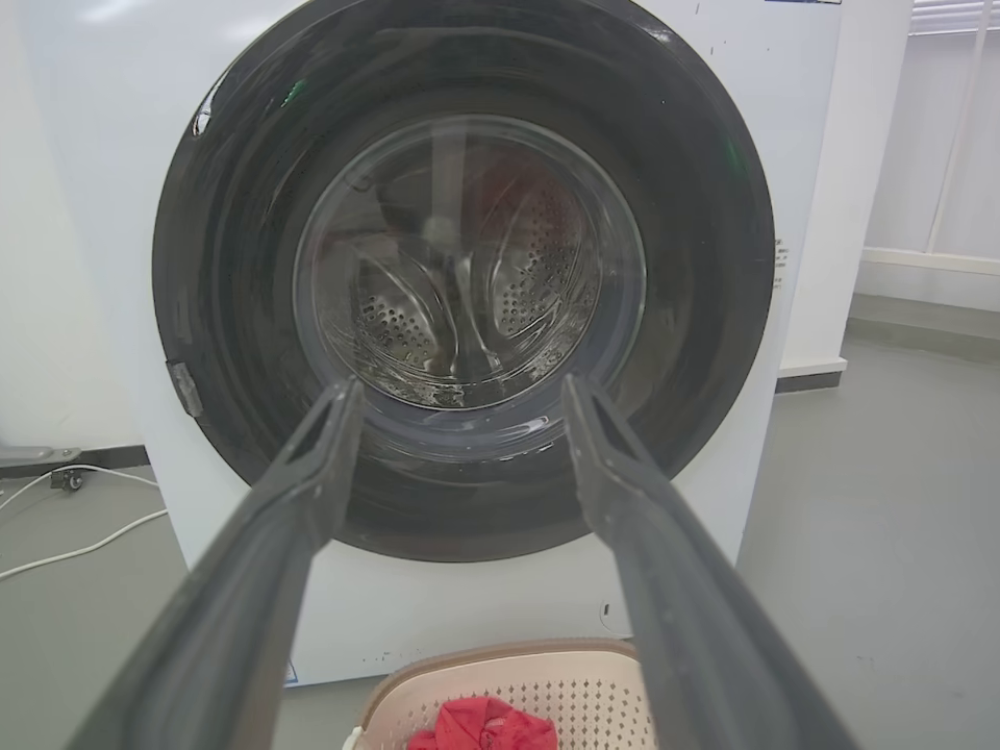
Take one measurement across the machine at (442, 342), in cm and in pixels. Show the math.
Actual size ≈ 59.2 cm
Opposite edges: (114, 342), (781, 342)
Apparent size = 781 - 114 = 667 px
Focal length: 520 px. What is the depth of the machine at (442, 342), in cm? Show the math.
Depth = focal length * actual size / apparent size = 520 * 59.2 / 667 = 46.2 cm
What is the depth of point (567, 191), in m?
0.44
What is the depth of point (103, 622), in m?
0.74
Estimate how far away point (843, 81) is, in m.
0.97
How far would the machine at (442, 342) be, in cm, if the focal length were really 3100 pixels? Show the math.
Depth = focal length * actual size / apparent size = 3100 * 59.2 / 667 = 275.1 cm
